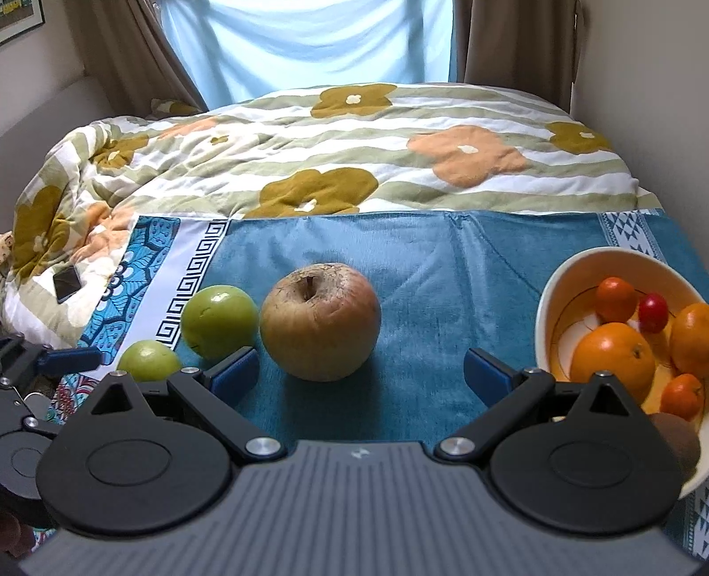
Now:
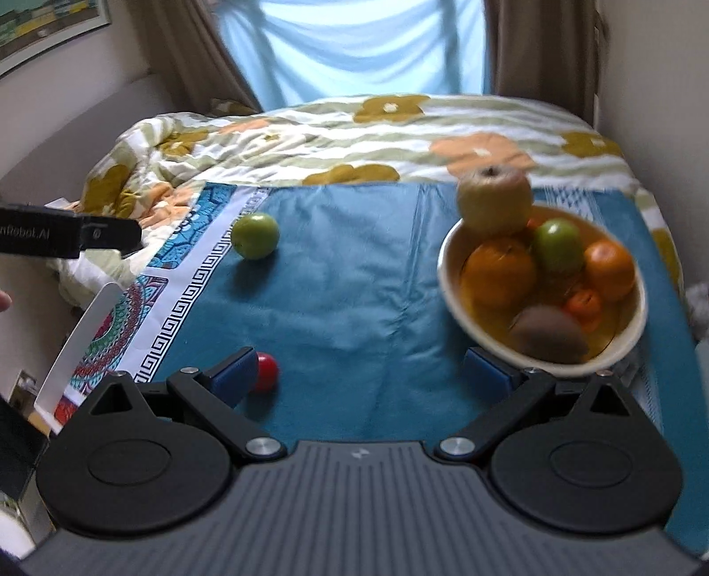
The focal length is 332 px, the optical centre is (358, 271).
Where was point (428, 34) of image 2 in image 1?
[390, 18]
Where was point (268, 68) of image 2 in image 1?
[214, 61]
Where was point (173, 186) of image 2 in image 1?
[111, 206]
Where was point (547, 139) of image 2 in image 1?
[535, 133]
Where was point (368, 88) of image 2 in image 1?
[324, 79]
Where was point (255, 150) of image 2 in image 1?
[202, 156]
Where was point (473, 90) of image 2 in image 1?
[440, 78]
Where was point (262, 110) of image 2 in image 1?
[207, 108]
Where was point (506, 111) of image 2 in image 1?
[484, 101]
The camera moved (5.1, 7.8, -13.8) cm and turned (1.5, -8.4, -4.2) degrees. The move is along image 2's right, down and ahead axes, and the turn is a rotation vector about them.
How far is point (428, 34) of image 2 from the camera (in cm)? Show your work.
In image 1: (390, 18)
Lens distortion: too large to triangulate
Depth ≈ 125.0 cm
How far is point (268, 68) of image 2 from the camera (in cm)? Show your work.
In image 1: (214, 61)
Lens distortion: too large to triangulate
Depth ≈ 148.2 cm
